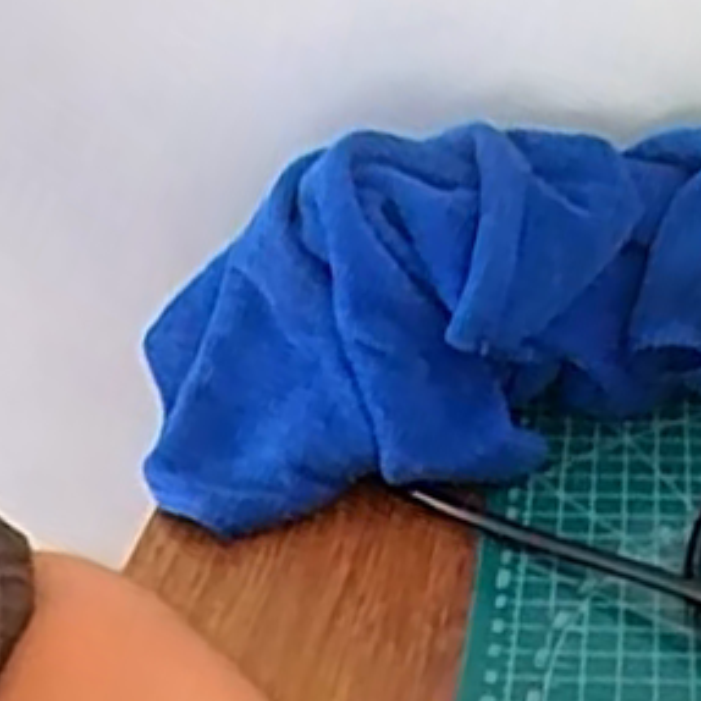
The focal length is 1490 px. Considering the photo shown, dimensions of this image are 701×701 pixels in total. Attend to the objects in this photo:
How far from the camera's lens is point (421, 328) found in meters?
0.48

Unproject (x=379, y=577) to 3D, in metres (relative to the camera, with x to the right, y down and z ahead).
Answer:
(0.009, 0.069, 0.456)

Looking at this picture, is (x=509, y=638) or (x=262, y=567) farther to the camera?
(x=262, y=567)

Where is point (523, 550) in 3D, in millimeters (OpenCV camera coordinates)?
(53, 61, 454)

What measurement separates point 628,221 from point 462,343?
0.07 m

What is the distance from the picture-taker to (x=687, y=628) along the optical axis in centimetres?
41.8

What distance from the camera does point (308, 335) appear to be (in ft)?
1.64

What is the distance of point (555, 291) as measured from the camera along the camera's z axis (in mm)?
493

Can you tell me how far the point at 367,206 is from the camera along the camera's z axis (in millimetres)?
480

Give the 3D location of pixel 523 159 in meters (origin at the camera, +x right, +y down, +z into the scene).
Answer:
(0.059, -0.065, 0.502)

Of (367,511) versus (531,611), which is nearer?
(531,611)

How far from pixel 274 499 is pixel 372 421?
0.04 m

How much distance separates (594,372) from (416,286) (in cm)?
6.6

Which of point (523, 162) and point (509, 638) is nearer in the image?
point (509, 638)

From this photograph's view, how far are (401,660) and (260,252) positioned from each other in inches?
5.99

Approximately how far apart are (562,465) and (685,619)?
0.264 feet

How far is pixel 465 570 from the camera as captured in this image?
0.45 meters

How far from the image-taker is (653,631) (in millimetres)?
420

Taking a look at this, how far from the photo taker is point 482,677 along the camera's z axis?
0.41 metres

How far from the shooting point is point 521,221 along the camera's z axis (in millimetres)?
492

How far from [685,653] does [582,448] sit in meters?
0.10
